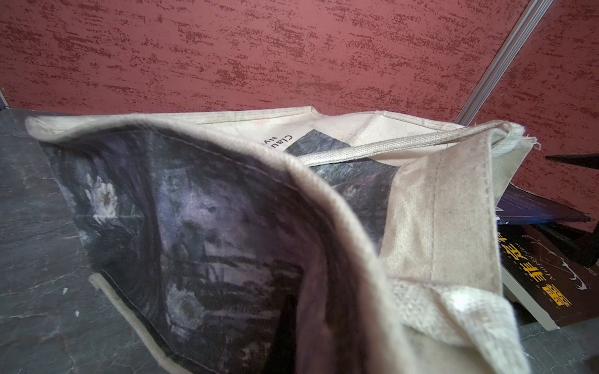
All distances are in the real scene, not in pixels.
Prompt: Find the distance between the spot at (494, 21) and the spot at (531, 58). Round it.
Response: 15 cm

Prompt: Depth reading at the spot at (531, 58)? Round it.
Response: 59 cm

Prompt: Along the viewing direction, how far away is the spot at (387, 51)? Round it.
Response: 53 cm

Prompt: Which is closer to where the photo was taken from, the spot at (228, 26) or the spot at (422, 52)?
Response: the spot at (228, 26)

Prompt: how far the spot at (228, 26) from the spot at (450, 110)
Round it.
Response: 72 cm

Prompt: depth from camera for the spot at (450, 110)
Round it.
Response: 71 cm

